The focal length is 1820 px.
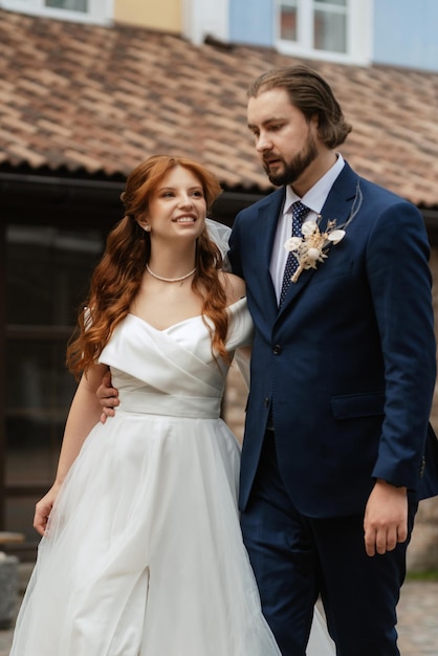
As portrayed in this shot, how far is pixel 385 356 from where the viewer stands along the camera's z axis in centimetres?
460

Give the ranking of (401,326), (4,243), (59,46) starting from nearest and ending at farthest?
(401,326) < (4,243) < (59,46)

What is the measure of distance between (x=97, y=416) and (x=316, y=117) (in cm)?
120

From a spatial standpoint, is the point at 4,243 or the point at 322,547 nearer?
the point at 322,547

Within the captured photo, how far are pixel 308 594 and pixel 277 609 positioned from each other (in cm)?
11

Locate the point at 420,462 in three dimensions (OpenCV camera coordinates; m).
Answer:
(0.51, 0.34, 4.62)

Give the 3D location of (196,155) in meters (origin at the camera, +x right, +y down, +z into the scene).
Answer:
(-0.15, -1.15, 12.18)

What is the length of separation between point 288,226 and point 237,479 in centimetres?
73

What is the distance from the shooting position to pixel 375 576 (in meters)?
4.86

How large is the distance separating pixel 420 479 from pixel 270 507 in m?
0.44

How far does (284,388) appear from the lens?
15.9 feet

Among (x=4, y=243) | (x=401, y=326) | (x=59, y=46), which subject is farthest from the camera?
(x=59, y=46)

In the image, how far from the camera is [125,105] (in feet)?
42.4

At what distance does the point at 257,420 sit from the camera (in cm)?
497

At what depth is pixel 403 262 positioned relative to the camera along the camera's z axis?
182 inches

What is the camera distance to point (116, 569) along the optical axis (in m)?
4.93

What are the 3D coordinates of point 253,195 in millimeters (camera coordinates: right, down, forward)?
(220, -858, 11774)

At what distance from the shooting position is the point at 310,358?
480 centimetres

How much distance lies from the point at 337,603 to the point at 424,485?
0.39 metres

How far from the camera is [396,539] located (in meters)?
4.58

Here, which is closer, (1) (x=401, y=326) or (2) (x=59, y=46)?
(1) (x=401, y=326)

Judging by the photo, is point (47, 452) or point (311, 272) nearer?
point (311, 272)

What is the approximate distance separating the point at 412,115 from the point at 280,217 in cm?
1008
